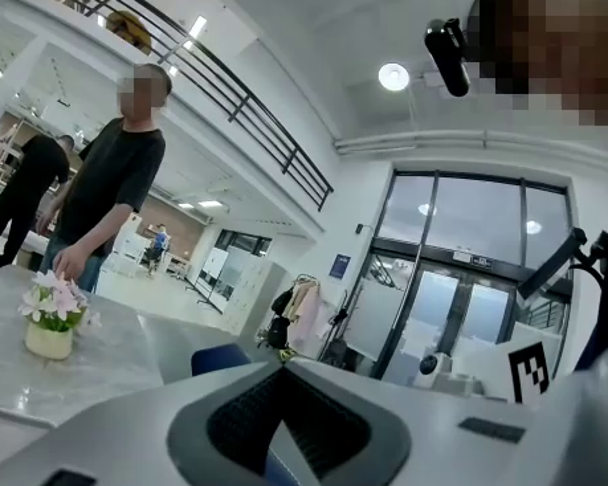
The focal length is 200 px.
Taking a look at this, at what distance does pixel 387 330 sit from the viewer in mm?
3012

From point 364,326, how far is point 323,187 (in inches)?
123.79

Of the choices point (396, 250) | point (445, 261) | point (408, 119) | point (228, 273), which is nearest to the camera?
point (445, 261)

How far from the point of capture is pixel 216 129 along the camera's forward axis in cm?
234.9

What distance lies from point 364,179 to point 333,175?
2.730 ft

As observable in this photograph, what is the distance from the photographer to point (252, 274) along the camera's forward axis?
4.38 m

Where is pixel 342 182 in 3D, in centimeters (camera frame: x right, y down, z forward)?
(93.6, -148.1, 483.5)

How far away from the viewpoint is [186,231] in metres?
5.87

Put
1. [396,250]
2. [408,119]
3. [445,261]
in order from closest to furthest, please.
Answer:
1. [445,261]
2. [396,250]
3. [408,119]

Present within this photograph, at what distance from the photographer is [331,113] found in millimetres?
4314

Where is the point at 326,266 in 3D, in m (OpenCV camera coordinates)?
(0.454, 0.472, 3.993)

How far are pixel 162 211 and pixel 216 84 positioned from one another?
4603 millimetres

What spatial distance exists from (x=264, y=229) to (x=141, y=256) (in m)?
3.43

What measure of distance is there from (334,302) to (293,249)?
1.92m

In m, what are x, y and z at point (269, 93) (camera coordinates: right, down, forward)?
(-0.560, -2.767, 3.260)

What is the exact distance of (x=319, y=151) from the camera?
4466 mm

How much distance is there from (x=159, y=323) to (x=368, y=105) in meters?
6.10

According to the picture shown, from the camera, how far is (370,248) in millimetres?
3934

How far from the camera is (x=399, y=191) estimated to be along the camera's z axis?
13.727 feet

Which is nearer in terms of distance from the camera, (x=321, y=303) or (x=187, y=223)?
(x=321, y=303)

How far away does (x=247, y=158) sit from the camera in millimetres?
2823

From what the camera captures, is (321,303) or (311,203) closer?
(321,303)

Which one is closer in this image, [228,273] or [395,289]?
[395,289]
